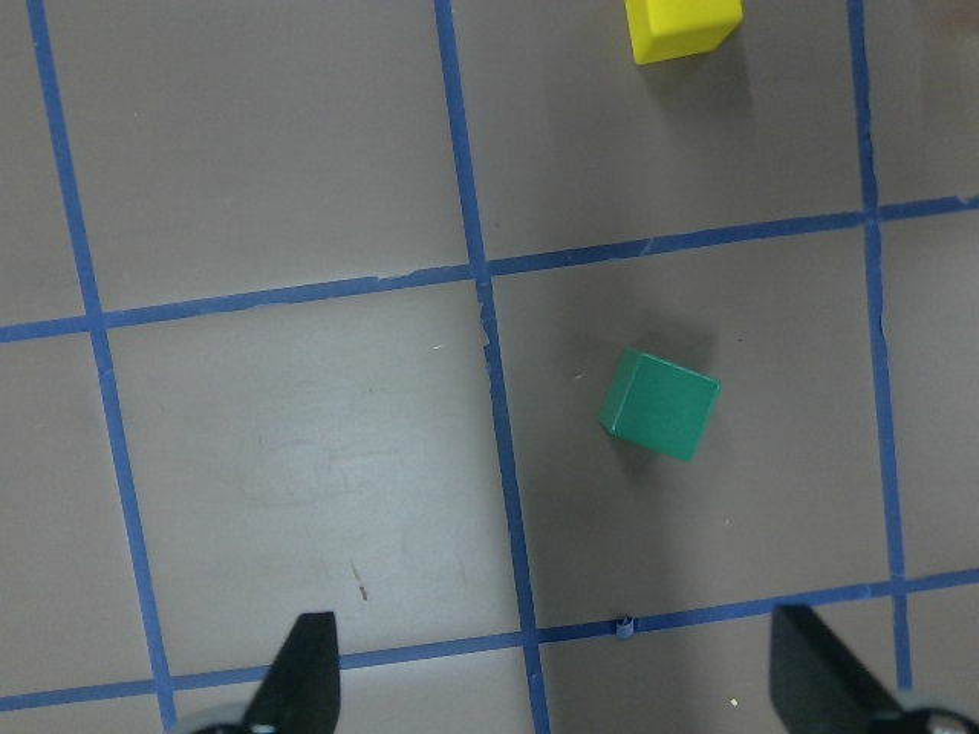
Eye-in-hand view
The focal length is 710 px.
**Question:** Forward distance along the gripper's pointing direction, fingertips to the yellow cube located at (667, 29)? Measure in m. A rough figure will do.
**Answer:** 0.24 m in the pointing direction.

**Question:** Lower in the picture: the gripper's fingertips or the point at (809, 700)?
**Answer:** The point at (809, 700) is lower in the picture.

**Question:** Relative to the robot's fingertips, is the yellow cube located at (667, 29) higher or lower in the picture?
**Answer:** The yellow cube located at (667, 29) is higher in the picture.

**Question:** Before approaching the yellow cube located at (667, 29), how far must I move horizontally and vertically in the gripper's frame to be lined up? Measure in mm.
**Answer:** Go 80 mm to the right and 214 mm up.

